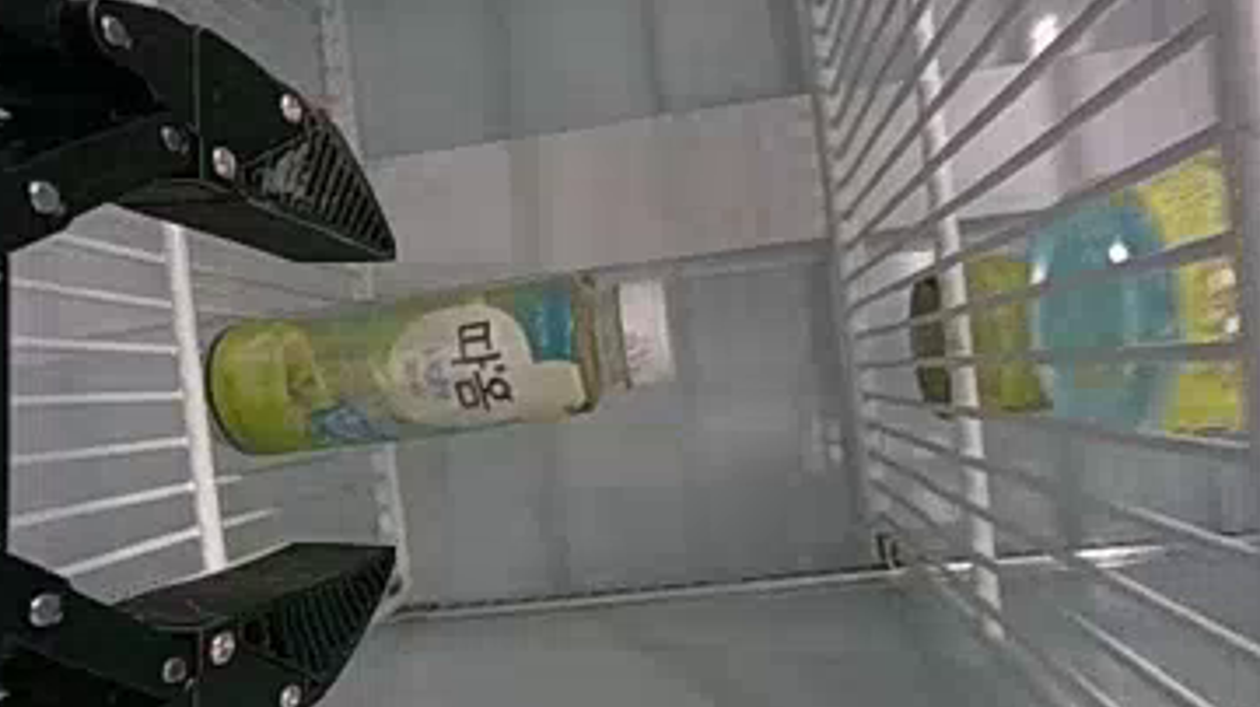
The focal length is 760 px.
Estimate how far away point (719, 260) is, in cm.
44.7
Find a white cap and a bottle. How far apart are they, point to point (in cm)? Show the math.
White cap: at (642, 295), depth ≈ 28.4 cm
Bottle: at (488, 358), depth ≈ 27.9 cm
Gap across the image ≈ 6.1 cm
Depth gap = 28.4 - 27.9 = 0.5 cm
Total distance = sqrt(gap across the image^2 + depth gap^2) = sqrt(6.1^2 + 0.5^2) = 6.1 cm
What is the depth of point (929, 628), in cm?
32.7
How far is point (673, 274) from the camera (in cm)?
45.3
